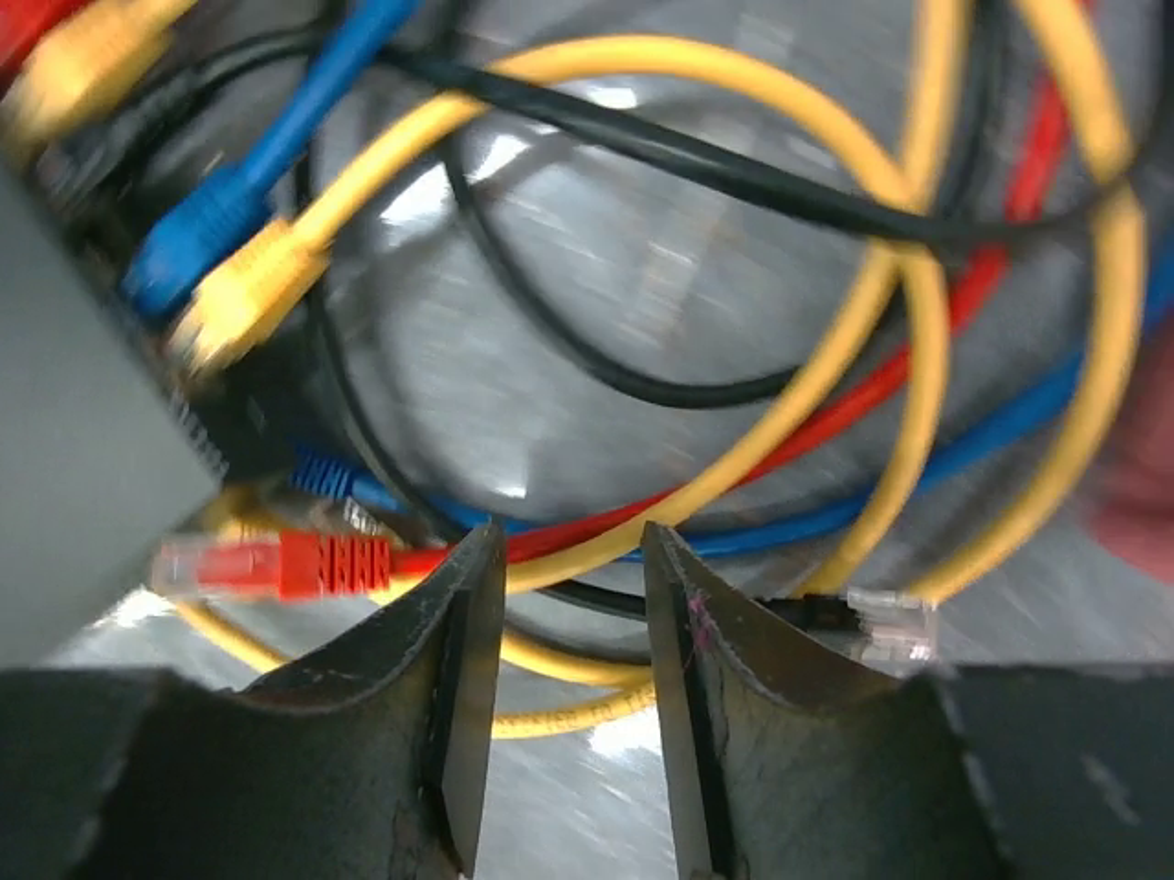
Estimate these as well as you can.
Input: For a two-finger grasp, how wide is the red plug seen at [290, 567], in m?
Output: About 0.013 meters across.
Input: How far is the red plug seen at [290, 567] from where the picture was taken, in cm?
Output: I'd estimate 14.4 centimeters.
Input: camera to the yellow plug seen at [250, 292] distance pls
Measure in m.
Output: That's 0.143 meters.
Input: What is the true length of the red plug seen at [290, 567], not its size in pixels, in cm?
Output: Roughly 4.8 centimeters at its longest.
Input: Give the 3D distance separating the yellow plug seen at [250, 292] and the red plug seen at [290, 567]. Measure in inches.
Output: I get 2.2 inches.
